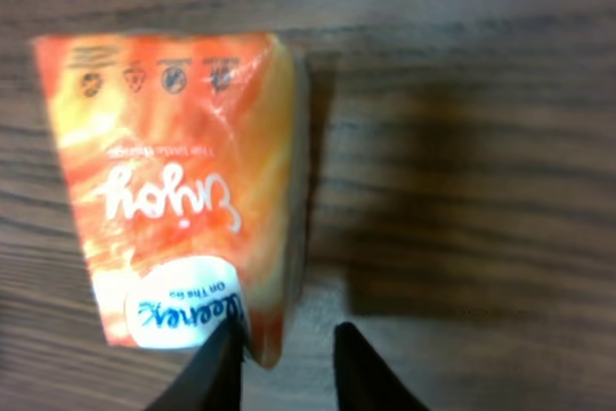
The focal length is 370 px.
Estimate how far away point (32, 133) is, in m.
0.111
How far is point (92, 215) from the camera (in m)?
0.081
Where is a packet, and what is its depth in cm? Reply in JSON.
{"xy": [178, 109], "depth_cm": 7.3}
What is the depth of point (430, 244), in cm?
9.4
